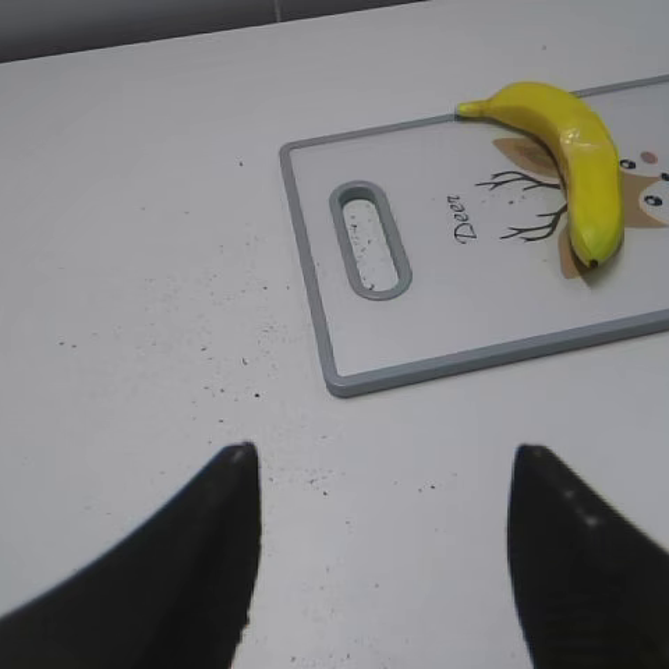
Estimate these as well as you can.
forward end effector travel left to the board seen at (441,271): 31.7 cm
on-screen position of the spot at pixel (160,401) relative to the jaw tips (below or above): above
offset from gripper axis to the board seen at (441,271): right by 3.9 cm; down by 5.4 cm
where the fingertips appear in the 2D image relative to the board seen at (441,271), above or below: below
